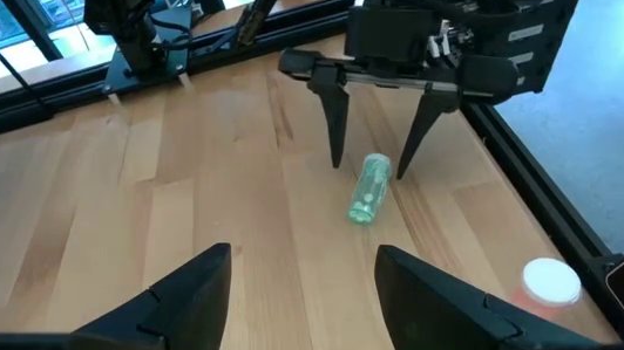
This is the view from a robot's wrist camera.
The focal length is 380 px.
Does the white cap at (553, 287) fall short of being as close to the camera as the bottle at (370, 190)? No.
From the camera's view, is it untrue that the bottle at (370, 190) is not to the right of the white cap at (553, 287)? No.
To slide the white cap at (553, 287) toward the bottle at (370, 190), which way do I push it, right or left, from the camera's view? Left.
